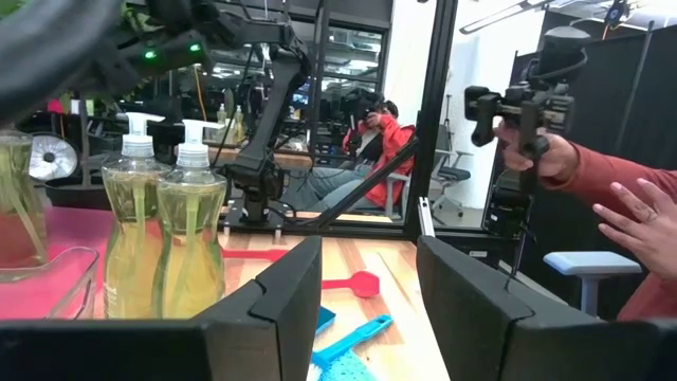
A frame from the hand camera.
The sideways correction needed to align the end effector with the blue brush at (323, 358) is 2.9cm left.
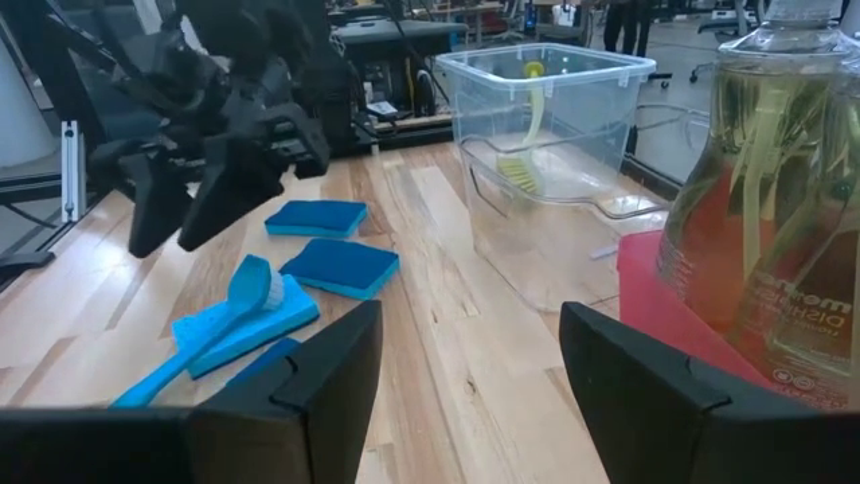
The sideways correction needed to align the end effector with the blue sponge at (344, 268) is 9.1cm left.
